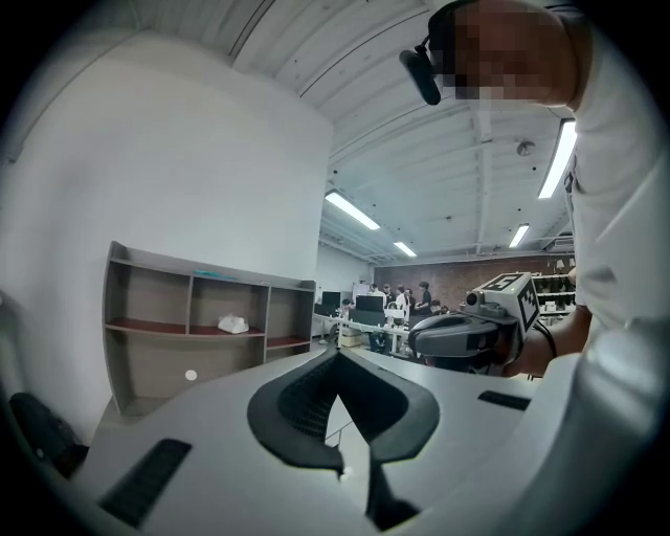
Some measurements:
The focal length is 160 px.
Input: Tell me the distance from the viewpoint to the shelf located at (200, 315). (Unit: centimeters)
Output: The shelf located at (200, 315) sits about 53.1 cm away.
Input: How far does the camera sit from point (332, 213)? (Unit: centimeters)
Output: 311.0 cm.
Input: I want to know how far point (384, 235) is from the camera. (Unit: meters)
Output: I'd say 3.954 m.
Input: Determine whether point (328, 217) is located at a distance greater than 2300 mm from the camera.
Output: yes
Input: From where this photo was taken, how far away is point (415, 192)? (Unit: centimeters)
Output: Depth: 225.9 cm.
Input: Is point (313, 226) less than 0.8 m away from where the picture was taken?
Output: no
